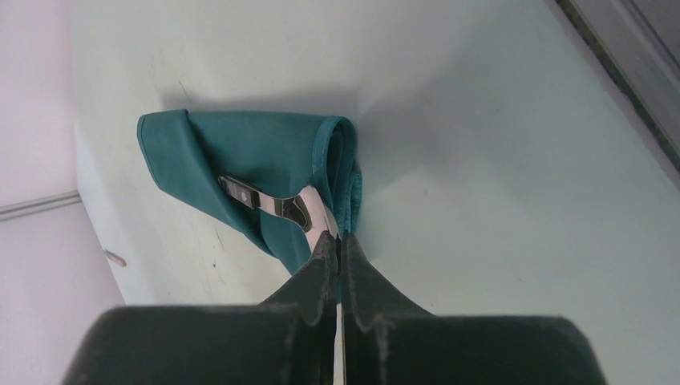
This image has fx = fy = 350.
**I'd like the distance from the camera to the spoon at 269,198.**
It's about 19.4 centimetres away.

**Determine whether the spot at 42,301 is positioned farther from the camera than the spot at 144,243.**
Yes

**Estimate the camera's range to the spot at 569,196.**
It's 11.8 centimetres away.

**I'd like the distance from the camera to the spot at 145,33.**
About 33.2 centimetres.

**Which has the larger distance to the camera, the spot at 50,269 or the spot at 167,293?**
Probably the spot at 50,269.

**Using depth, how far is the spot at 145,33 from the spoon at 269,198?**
About 25.8 centimetres.

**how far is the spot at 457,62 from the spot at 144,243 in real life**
About 59.4 centimetres apart.

